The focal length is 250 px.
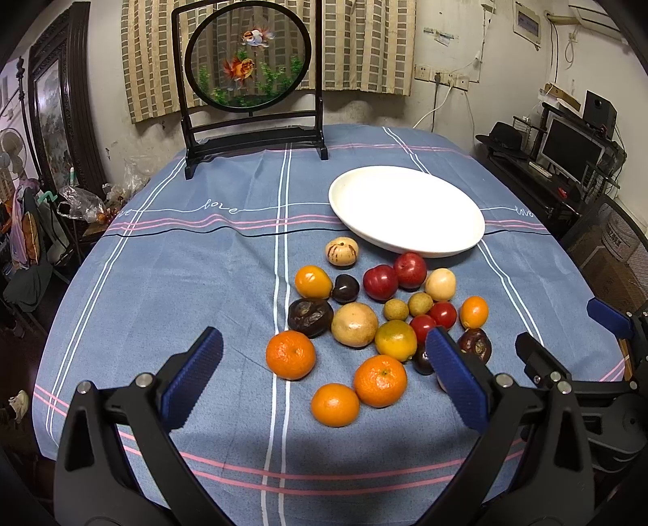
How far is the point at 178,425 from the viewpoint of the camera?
0.193ft

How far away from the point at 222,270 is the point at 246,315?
0.252ft

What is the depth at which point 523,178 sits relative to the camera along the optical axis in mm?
858

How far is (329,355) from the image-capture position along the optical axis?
22.3 cm

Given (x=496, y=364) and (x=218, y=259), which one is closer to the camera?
(x=496, y=364)

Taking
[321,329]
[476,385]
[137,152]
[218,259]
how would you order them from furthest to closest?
[137,152] → [218,259] → [321,329] → [476,385]

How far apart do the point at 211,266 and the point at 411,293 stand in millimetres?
254

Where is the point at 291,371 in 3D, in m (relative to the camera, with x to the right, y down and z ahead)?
(-0.027, 0.097, 0.194)

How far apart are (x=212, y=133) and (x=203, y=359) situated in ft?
4.140

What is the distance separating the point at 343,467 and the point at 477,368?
0.152m

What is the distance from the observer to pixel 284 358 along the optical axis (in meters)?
0.195

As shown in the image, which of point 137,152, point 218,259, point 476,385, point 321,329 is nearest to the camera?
point 476,385

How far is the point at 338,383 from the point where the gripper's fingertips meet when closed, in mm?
89

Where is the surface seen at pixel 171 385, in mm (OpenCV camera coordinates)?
(-50, 42, 63)

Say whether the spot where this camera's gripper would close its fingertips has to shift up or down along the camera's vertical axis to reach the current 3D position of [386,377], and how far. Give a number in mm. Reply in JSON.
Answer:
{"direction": "down", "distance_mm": 61}

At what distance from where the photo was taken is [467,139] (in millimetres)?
1174

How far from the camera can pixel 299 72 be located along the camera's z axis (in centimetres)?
46.7

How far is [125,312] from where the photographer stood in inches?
9.66

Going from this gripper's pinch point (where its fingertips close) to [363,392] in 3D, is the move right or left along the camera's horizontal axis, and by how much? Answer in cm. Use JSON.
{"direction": "right", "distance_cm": 3.2}

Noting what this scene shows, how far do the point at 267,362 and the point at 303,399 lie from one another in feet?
0.151

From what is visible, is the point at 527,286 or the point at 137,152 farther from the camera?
the point at 137,152

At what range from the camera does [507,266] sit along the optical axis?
306mm

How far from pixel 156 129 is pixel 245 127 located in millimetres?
548

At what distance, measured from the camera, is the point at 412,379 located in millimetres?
203

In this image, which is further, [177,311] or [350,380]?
[177,311]

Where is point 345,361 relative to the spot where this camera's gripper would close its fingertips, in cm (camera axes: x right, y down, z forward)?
(2.1, 6.4, 9.0)

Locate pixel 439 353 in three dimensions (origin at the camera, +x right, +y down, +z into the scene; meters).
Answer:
(0.050, 0.041, 0.093)
